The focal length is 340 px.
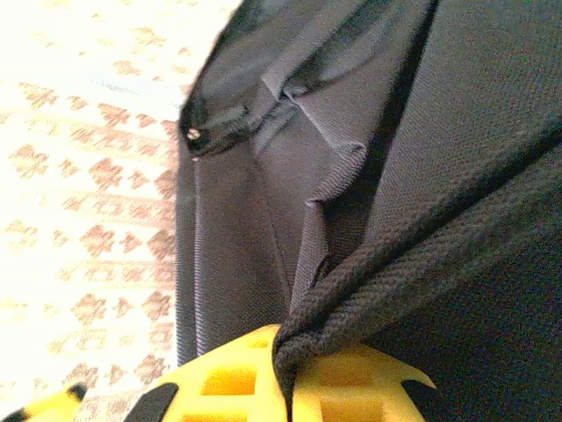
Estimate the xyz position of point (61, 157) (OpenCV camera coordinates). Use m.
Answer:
(-0.443, -0.105, 0.675)

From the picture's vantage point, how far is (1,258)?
2.026ft

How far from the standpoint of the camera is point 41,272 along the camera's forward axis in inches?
25.75

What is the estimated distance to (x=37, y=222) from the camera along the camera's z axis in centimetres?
65.0

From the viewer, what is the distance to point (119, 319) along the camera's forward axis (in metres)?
0.736

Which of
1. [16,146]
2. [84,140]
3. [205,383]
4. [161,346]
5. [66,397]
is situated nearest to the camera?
[205,383]

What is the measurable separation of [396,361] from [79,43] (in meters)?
0.710

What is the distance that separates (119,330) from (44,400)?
1.139 feet

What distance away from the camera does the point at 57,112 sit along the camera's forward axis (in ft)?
2.205

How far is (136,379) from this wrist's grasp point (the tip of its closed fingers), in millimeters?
812

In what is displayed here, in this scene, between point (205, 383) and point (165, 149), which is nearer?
point (205, 383)

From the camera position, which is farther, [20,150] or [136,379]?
[136,379]

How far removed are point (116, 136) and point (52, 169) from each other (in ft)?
0.462

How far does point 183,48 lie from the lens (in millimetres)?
576

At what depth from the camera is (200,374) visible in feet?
0.219

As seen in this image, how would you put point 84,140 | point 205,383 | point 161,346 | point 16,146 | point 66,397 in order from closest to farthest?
point 205,383, point 66,397, point 16,146, point 84,140, point 161,346

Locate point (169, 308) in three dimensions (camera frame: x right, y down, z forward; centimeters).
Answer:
(-26.8, 22.8, 80.1)

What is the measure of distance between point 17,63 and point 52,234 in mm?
319

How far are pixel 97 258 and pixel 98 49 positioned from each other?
16.00 inches

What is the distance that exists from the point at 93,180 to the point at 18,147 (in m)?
0.137

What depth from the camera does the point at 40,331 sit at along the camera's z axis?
2.137ft

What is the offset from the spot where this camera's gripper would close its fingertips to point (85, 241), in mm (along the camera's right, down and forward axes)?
(-409, 27, 607)

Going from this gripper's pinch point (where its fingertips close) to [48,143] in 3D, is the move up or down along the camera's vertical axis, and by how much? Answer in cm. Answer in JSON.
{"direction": "up", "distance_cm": 16.6}

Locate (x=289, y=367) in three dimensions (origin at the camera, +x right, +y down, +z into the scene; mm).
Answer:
(1, 29, 63)

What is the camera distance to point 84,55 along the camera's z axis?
2.056ft

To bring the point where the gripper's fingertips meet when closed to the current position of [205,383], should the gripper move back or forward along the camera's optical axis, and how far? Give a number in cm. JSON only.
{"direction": "back", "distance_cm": 2.8}
